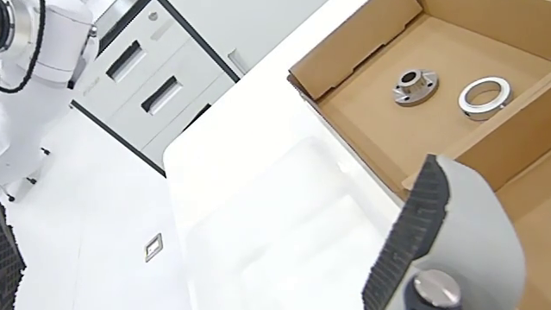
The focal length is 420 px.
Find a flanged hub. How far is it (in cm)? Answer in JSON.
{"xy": [414, 87], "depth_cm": 50.4}
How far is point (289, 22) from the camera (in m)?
1.103
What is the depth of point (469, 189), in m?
0.087
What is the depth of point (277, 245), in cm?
52.5
